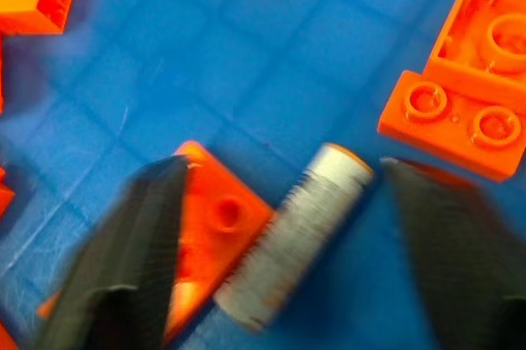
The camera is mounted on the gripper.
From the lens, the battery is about 0.099 m away.
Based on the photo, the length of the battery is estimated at 0.050 m.
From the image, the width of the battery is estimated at 0.014 m.
